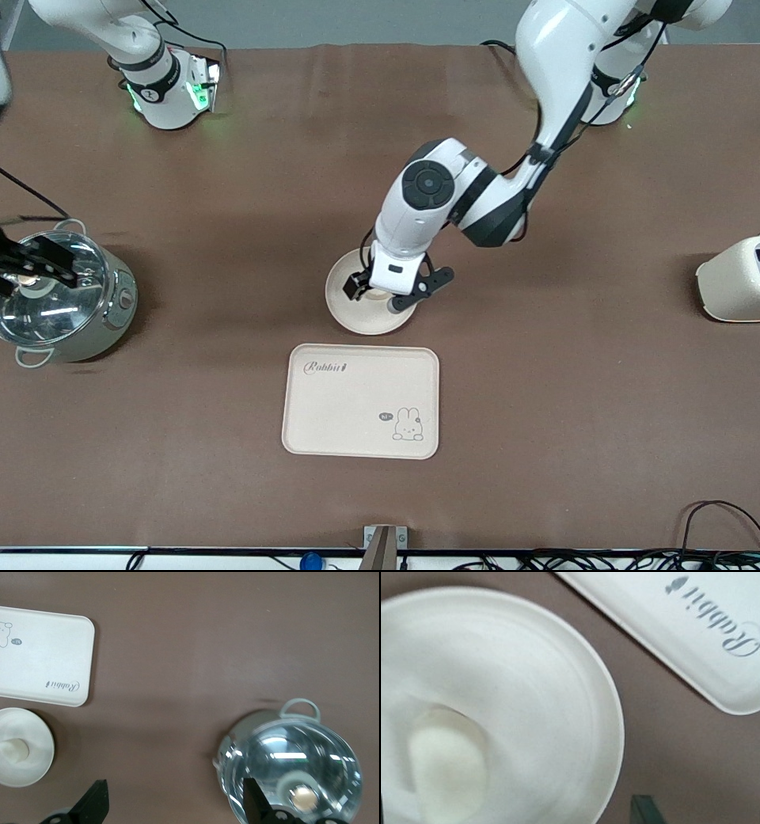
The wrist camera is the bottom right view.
To grasp the pale oval bun at [446, 762], the gripper must open about 4.7 cm.
The overall length of the pale oval bun at [446, 762] works out to 7.4 cm.
